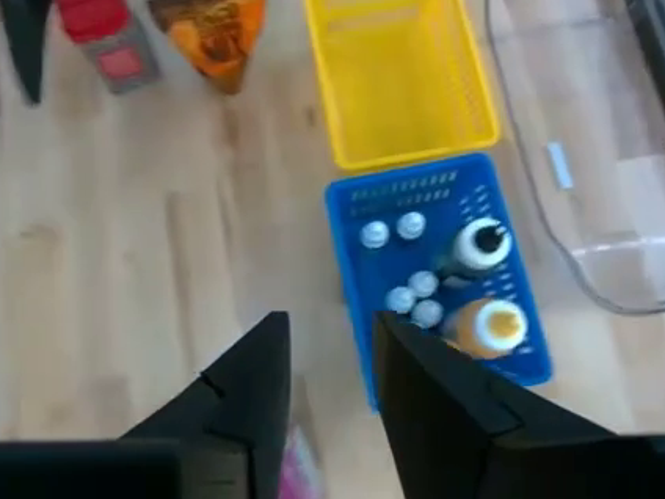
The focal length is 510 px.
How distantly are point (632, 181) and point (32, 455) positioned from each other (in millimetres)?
455

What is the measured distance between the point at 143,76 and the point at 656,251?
419 millimetres

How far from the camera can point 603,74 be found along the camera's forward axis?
1.405 ft

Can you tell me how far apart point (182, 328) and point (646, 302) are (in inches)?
13.45

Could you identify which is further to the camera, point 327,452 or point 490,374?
point 327,452

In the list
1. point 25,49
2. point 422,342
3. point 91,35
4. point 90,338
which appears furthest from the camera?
point 90,338

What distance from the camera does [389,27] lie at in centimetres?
42.3

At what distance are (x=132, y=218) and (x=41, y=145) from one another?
105 mm

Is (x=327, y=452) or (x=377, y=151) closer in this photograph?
(x=327, y=452)

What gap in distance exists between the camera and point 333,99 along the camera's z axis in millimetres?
416

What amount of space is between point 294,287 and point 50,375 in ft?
0.64

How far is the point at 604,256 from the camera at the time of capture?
395mm

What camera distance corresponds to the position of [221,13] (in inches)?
13.58

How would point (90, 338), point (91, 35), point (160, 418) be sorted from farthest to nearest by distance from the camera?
point (90, 338)
point (91, 35)
point (160, 418)

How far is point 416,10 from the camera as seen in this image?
41.2cm

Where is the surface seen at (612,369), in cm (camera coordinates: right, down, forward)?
(19.8, 8.5, 37.6)

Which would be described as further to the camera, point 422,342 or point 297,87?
point 297,87

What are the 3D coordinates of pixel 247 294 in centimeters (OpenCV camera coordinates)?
(-6.5, 3.4, 38.2)

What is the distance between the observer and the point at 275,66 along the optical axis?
0.42 metres

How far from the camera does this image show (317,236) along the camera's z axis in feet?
1.29

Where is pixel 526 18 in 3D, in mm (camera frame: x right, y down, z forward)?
(161, -193, 439)

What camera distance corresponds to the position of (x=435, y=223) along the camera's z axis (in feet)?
1.29

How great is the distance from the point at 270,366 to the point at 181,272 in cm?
32.4
